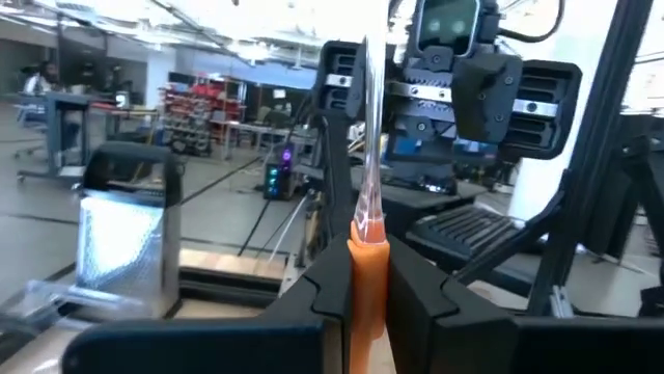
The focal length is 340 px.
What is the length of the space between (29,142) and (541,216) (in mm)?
6058

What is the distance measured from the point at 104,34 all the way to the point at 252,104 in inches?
80.54

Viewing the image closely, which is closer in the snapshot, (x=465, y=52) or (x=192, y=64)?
(x=465, y=52)

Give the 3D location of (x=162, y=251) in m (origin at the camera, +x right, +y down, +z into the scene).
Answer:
(-0.228, 0.081, 0.440)

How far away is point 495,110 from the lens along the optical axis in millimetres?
215

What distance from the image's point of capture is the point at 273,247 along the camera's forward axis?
2.947 metres

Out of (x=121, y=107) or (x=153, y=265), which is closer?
(x=153, y=265)

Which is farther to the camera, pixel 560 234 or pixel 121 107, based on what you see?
pixel 121 107

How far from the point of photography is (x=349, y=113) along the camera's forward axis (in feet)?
0.854

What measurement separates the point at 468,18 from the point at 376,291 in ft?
0.788

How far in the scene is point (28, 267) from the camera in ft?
6.738

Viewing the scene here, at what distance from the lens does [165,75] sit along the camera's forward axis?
14.918 ft

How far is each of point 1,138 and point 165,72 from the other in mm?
2330

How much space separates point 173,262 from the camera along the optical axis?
0.474 m

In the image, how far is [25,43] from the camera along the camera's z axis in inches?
161.35

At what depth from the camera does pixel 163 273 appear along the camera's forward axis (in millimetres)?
449

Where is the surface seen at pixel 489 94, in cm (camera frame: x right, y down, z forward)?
(9.9, -6.2, 21.5)

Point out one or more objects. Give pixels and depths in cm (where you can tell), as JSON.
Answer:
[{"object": "pale translucent blade", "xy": [368, 135]}, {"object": "orange handle", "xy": [368, 273], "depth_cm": 8.8}]
